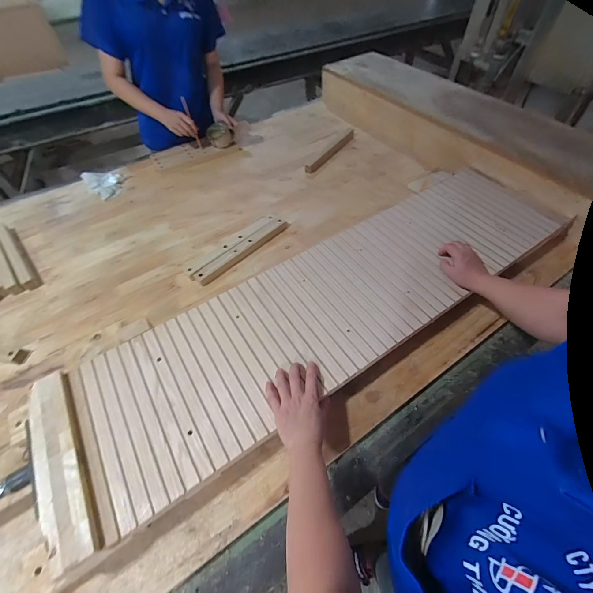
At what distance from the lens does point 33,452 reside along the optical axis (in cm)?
48.7

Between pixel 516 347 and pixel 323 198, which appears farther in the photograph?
pixel 323 198

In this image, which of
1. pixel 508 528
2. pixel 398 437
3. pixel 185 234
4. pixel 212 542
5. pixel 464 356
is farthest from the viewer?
pixel 185 234

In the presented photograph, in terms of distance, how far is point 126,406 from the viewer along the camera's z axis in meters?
0.54

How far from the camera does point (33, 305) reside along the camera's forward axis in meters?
0.76

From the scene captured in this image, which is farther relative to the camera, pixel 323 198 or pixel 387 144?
pixel 387 144

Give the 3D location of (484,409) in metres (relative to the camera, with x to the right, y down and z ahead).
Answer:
(0.179, 0.108, 0.283)

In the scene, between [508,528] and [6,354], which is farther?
[6,354]

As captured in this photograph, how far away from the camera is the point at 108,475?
18.45 inches

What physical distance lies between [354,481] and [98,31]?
1477 millimetres

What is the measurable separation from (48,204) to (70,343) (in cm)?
59.5

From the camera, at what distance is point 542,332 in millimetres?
457

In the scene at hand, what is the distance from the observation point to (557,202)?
0.82m

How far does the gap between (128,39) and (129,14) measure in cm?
8.2

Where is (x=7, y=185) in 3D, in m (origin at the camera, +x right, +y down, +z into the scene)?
(-1.701, -0.655, 1.747)

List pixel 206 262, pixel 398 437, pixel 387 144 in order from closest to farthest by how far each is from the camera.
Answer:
1. pixel 398 437
2. pixel 206 262
3. pixel 387 144

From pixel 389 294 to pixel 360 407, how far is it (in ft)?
0.84

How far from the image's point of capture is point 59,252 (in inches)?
33.82

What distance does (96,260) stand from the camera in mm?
840

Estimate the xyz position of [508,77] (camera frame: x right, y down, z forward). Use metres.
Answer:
(0.920, -0.952, 1.291)

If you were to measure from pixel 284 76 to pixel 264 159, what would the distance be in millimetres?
1642

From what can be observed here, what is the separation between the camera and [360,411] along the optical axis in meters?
0.59

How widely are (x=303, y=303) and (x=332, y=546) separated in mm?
424
